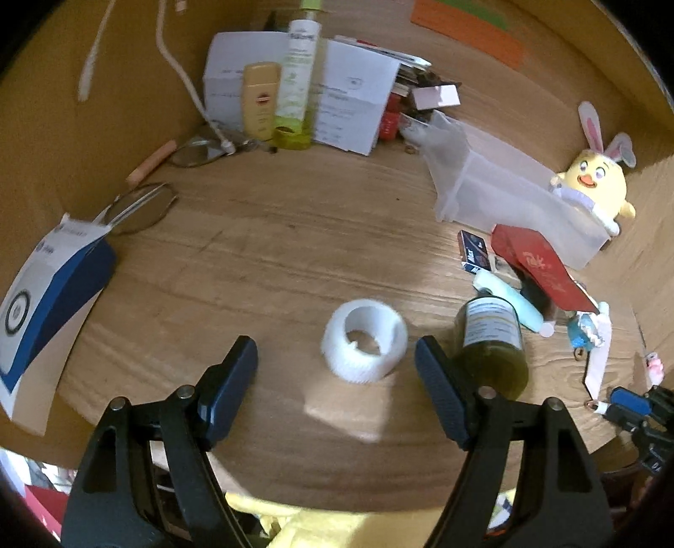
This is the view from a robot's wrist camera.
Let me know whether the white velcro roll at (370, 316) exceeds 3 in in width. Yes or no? no
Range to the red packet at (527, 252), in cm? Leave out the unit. 18
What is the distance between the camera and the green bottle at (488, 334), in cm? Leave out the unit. 10
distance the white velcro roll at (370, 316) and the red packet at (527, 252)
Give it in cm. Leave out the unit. 16
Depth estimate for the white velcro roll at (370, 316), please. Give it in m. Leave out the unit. 0.13
